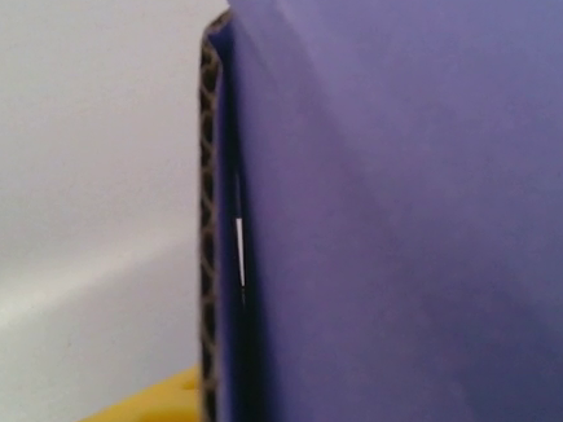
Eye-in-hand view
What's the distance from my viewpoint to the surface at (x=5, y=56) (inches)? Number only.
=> 8.3
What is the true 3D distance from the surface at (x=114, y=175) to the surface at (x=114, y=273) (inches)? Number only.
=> 1.7
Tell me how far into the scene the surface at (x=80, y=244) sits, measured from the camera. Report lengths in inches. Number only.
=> 8.1
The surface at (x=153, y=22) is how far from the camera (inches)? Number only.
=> 9.4
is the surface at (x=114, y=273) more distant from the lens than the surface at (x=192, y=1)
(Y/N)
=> N
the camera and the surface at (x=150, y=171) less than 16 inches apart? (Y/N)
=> Y
